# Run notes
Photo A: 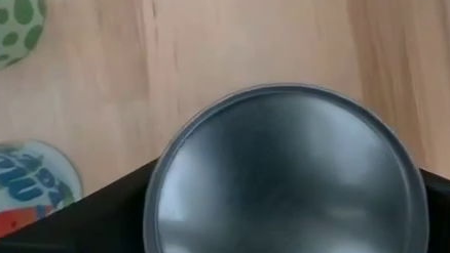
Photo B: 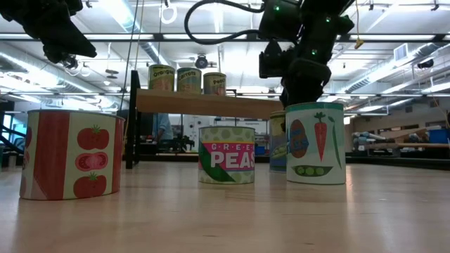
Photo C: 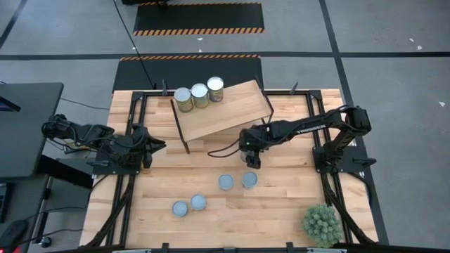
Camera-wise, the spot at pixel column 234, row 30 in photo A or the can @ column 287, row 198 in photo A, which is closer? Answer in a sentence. I'd say the can @ column 287, row 198 in photo A.
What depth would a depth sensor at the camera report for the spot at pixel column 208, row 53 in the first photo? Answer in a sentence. It's roughly 17.7 centimeters from the lens.
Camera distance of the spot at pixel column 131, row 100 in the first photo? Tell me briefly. About 17.9 centimeters from the camera.
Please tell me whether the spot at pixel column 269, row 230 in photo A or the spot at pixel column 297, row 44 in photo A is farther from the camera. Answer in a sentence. It would be the spot at pixel column 297, row 44 in photo A.
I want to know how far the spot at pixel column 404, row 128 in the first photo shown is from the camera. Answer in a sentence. I'd estimate 17.6 centimeters.
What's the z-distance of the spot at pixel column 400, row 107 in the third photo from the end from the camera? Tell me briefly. About 17.5 centimeters from the camera.
